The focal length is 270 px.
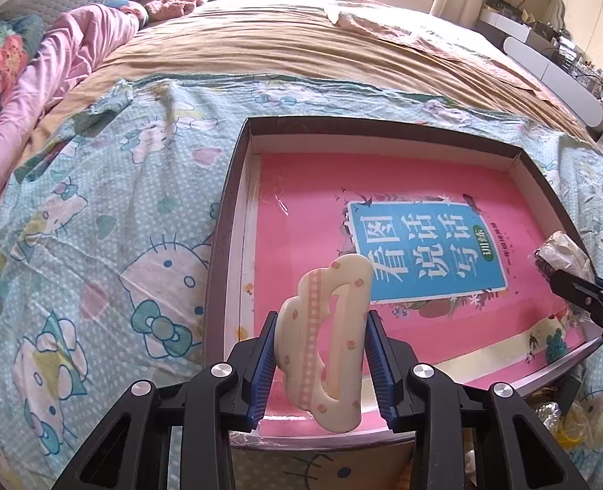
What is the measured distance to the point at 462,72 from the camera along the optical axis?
43.6 cm

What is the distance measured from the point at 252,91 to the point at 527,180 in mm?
349

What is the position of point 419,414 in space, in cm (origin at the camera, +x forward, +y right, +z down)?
(5.8, 3.1, 4.5)

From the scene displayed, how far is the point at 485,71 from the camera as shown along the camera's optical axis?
0.471m

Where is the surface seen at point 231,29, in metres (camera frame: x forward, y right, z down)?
(0.540, -0.196, -0.569)

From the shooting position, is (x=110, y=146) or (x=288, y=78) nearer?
(x=110, y=146)

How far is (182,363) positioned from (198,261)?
0.067 m

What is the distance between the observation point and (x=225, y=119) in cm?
27.2

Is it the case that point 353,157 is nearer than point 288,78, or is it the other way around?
point 353,157

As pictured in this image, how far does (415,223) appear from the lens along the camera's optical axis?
19.2 centimetres

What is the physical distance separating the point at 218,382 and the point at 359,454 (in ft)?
0.318

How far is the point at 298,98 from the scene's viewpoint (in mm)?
299

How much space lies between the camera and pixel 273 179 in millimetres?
215

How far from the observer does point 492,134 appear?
0.284 meters

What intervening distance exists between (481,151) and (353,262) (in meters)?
0.224

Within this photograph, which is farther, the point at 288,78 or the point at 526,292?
the point at 288,78

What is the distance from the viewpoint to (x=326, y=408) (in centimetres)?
8.6

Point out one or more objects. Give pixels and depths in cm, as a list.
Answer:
- Hello Kitty sheet (99, 238): 18.5 cm
- shallow dark box (227, 219): 15.7 cm
